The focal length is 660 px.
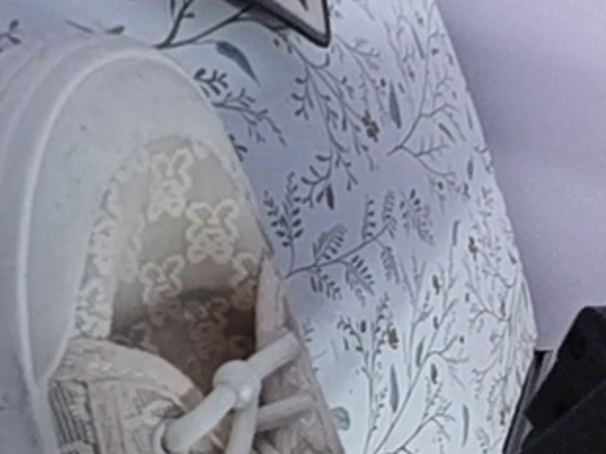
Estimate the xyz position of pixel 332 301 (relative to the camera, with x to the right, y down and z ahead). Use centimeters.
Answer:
(1.3, 3.1, 28.4)

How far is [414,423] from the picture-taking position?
1.088 ft

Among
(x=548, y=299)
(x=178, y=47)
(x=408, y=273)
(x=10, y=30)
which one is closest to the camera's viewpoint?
(x=10, y=30)

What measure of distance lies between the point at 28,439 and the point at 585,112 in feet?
1.959

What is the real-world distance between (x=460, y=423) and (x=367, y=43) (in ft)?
0.778

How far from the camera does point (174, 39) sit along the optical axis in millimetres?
231

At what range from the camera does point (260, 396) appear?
0.461 feet

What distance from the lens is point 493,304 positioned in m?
0.506

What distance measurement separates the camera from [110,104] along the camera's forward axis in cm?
12.4

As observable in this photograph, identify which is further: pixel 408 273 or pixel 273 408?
pixel 408 273

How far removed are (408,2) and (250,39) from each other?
264 millimetres

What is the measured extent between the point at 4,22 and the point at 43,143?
7.8cm

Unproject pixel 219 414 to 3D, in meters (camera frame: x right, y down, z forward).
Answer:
(-0.016, 0.036, 0.123)

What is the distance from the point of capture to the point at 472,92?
2.039 feet

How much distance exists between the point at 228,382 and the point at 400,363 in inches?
8.56

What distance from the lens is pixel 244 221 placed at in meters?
0.158

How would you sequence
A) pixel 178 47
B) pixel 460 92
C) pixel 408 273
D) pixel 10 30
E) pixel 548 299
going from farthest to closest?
pixel 548 299
pixel 460 92
pixel 408 273
pixel 178 47
pixel 10 30

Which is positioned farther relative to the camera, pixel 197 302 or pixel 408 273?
pixel 408 273

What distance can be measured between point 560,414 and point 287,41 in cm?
20.8

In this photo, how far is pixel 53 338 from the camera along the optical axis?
106 mm

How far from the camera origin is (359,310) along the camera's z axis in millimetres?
304

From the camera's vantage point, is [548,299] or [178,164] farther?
[548,299]

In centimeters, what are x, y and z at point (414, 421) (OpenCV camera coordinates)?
(5.9, 9.9, 33.2)
